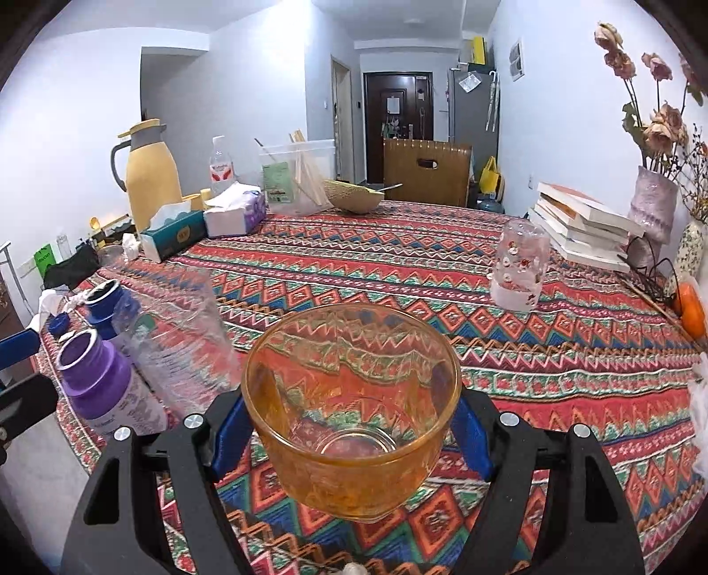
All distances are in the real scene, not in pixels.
| Euclidean the spot at pixel (251,114)–the spot at pixel (168,241) | 2776 mm |
| the counter at pixel (553,353) distance from viewpoint | 216 mm |
| which farther the spot at pixel (168,241) or the spot at pixel (220,471) | the spot at pixel (168,241) |
| the counter at pixel (553,353) → the spot at pixel (220,471) length | 289 mm |
